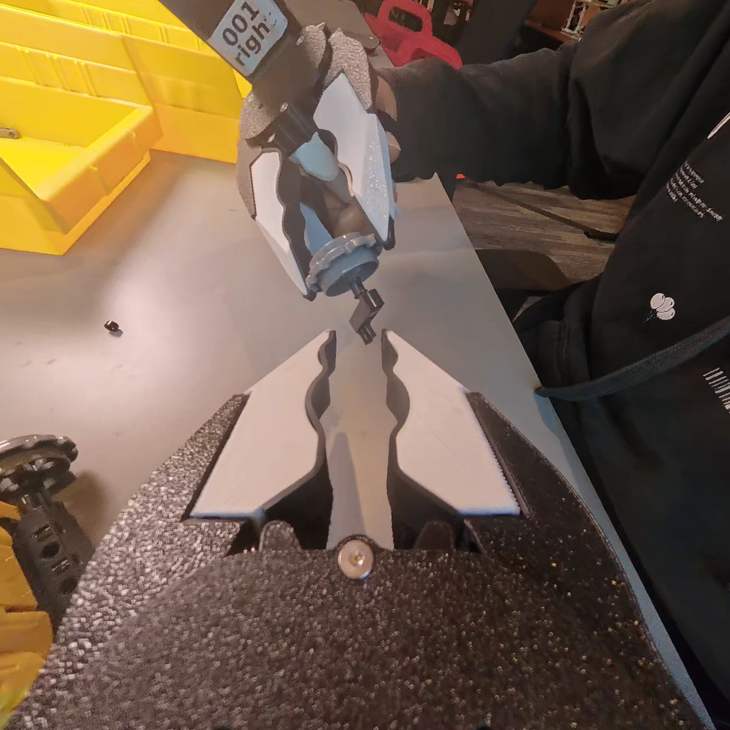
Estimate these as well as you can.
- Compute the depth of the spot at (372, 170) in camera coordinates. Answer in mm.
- 139 millimetres, roughly.
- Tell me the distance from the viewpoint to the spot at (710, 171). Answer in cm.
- Around 18.4 centimetres.
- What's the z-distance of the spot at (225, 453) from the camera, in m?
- 0.076 metres, roughly.
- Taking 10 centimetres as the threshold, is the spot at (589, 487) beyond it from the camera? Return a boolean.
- true
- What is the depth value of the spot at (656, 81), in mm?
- Its depth is about 236 millimetres.
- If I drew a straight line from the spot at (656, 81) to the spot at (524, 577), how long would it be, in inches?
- Best guess: 14.6 inches.
